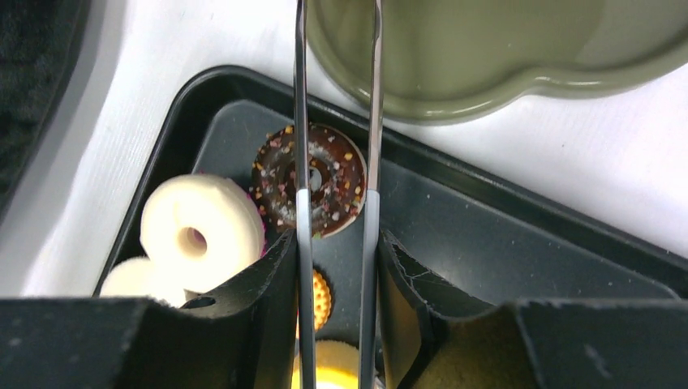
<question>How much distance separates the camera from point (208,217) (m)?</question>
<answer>It's 0.181 metres away.</answer>
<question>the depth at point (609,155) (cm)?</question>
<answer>Close to 20.3 centimetres.</answer>
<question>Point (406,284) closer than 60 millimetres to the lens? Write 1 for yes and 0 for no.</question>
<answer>0</answer>
